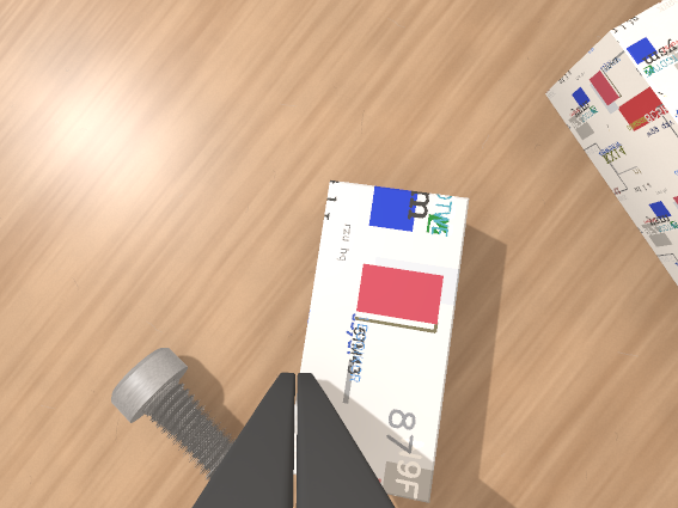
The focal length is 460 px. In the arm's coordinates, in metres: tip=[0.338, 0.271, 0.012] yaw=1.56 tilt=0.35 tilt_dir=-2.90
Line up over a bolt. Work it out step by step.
Bolt: pixel (171, 408)
Going straight down, the gripper lands at: (304, 364)
Error right in the image ~ -0.052 m
Error up in the image ~ -0.016 m
Image right, in the arm's axes = (cos(yaw), sin(yaw)) = (cos(1.56), sin(1.56)) = (0.011, 1.000)
Image up, in the arm's axes = (-sin(yaw), cos(yaw)) = (-1.000, 0.011)
Move = error right * image right + error up * image up = -0.052 * (0.011, 1.000) + (-0.016) * (-1.000, 0.011) = (0.015, -0.052) m
Goal = tip + move = (0.338, 0.271) + (0.015, -0.052) = (0.353, 0.219) m
Length of the move = sqrt(0.015**2 + (-0.052)**2) = 0.054 m
Lined up already (within 0.02 m)? 0.054 >= 0.02, so no
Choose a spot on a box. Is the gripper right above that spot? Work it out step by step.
Box: pixel (386, 323)
Going straight down, the gripper lands at: (304, 364)
Error right in the image ~ 0.032 m
Error up in the image ~ 0.021 m
Image right, in the arm's axes = (cos(yaw), sin(yaw)) = (cos(1.56), sin(1.56)) = (0.011, 1.000)
Image up, in the arm's axes = (-sin(yaw), cos(yaw)) = (-1.000, 0.011)
Move = error right * image right + error up * image up = 0.032 * (0.011, 1.000) + 0.021 * (-1.000, 0.011) = (-0.021, 0.032) m
Goal = tip + move = (0.338, 0.271) + (-0.021, 0.032) = (0.317, 0.303) m
Length of the move = sqrt((-0.021)**2 + 0.032**2) = 0.038 m
Lined up (within 0.02 m)? 0.038 >= 0.02, so no
